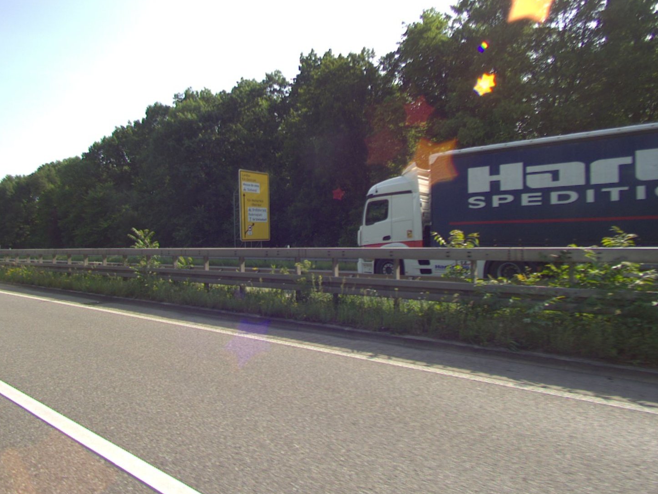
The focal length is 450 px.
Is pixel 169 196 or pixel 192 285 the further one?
pixel 169 196

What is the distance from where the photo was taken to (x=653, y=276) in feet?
18.3

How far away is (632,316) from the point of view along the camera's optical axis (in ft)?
20.9

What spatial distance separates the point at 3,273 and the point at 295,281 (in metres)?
15.0

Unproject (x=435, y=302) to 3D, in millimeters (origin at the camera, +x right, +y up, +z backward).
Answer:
(1847, -960, -8267)

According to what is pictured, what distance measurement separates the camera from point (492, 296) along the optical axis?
6697 mm

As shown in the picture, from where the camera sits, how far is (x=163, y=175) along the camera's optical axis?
61771mm

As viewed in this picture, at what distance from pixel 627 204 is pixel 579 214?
39.4 inches

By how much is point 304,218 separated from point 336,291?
37198 millimetres

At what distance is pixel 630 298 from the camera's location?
580 cm

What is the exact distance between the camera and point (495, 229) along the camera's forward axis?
13.3 meters

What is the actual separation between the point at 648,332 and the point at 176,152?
6246cm

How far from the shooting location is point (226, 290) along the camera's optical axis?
33.0 ft

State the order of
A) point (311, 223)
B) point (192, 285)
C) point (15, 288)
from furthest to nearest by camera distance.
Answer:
point (311, 223), point (15, 288), point (192, 285)

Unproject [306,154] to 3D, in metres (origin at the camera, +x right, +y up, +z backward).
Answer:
(-2.32, 8.88, -44.38)

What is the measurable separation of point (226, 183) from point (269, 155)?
7187 millimetres

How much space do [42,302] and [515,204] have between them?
13150 millimetres

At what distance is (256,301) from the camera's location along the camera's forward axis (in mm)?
9353

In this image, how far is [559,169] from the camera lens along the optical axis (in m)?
12.4

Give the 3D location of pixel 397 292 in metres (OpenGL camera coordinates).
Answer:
(1.11, -0.73, -7.67)

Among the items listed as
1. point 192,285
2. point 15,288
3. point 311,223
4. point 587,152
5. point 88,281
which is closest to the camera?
point 192,285

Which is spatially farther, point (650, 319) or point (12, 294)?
point (12, 294)

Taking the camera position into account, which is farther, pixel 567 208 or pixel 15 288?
pixel 15 288
